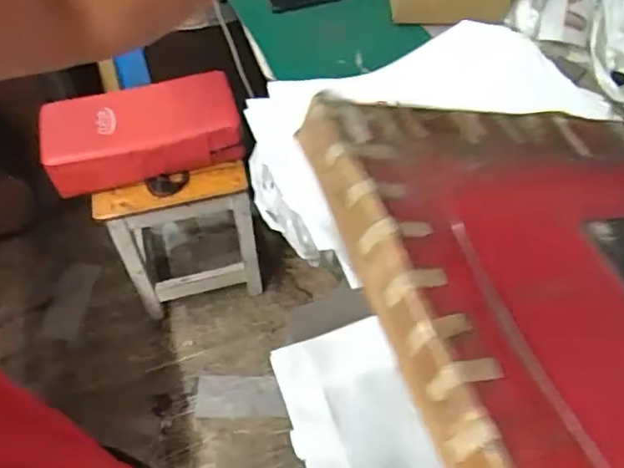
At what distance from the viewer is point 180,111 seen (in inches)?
50.55

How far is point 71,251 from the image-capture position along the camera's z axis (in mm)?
1695

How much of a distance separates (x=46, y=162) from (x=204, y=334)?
0.60 m

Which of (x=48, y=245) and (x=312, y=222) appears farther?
(x=48, y=245)

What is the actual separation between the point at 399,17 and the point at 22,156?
1111 millimetres

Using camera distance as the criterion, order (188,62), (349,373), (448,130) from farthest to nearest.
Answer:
1. (188,62)
2. (349,373)
3. (448,130)

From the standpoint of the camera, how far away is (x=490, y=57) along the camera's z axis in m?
0.96

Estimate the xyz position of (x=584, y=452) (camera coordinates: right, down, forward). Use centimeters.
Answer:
(13.6, 10.9, 29.1)

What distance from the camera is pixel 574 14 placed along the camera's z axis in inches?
39.64

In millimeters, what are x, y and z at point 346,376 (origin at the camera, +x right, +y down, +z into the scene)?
(33, 138, 573)

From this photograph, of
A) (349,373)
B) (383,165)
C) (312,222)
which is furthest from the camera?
(312,222)

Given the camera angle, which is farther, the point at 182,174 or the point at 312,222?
the point at 182,174

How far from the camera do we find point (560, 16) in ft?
3.30

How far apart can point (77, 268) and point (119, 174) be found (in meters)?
0.54

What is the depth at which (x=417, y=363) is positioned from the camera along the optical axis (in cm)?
31.5

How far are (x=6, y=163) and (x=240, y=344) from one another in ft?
2.60

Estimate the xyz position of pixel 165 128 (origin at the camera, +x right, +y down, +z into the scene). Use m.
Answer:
(-0.309, -0.224, 1.263)

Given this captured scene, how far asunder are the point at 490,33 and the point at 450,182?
0.64 m

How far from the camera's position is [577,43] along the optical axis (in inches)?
40.46

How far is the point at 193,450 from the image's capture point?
1.40 m

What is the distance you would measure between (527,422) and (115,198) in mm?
1118

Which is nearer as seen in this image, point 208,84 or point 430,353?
point 430,353

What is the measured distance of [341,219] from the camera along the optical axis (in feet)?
1.25
